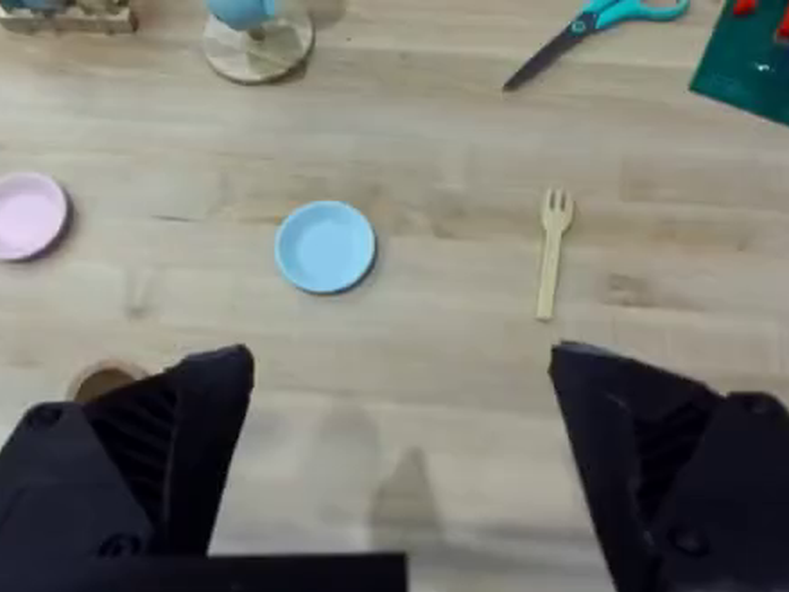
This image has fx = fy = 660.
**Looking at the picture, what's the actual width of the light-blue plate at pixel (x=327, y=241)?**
About 0.079m

